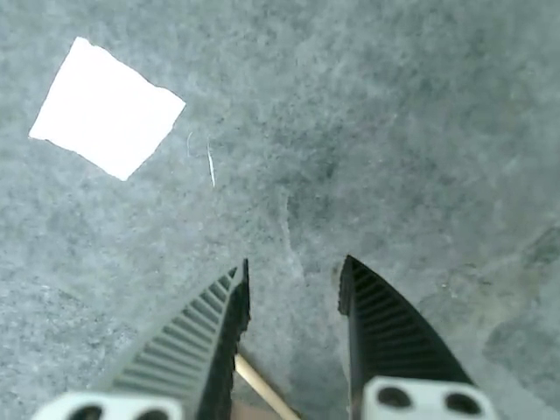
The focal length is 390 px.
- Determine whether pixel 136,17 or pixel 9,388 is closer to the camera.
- pixel 136,17
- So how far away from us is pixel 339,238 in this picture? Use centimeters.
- approximately 14.3 cm
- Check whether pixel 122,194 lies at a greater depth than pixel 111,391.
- yes
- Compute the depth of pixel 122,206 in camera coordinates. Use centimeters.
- approximately 13.5 cm
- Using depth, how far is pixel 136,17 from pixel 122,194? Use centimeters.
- approximately 5.5 cm
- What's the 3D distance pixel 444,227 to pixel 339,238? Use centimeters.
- approximately 3.8 cm
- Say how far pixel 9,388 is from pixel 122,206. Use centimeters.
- approximately 11.1 cm
